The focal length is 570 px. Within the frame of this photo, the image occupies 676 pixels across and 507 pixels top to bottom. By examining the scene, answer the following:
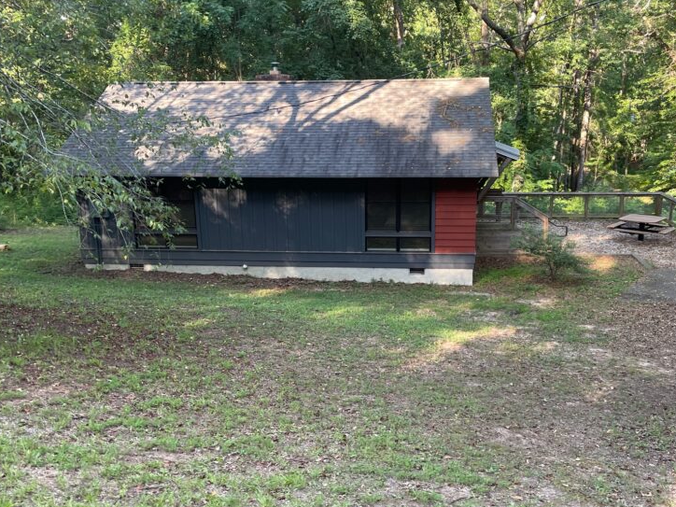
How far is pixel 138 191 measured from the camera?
632cm

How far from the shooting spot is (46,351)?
687 cm

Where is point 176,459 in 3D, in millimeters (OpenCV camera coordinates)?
(-1265, 1628, 4469)

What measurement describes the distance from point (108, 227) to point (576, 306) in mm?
10714

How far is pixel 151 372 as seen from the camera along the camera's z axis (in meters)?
6.56

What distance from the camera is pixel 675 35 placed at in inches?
1045

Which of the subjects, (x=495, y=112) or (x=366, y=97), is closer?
(x=366, y=97)

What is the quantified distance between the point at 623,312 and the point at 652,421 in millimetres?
4752

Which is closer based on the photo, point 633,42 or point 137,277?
point 137,277

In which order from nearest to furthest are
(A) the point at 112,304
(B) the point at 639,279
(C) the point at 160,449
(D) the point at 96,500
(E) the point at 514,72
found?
(D) the point at 96,500, (C) the point at 160,449, (A) the point at 112,304, (B) the point at 639,279, (E) the point at 514,72

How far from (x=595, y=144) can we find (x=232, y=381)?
31.9 meters

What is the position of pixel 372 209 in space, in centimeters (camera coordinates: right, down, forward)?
(81, -103, 1334)

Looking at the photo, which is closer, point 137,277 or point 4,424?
point 4,424

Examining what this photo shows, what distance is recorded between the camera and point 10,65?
266 inches

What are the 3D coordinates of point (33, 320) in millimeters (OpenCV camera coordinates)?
(-4290, 955, 8132)

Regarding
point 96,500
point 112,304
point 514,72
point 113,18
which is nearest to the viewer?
point 96,500

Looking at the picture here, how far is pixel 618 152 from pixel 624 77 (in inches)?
186

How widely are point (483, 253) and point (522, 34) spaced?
1164 cm

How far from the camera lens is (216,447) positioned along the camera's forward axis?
4.74m

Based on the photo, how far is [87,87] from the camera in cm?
1001

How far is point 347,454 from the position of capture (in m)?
4.75

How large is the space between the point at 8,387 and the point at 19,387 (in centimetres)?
9

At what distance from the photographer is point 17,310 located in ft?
28.3
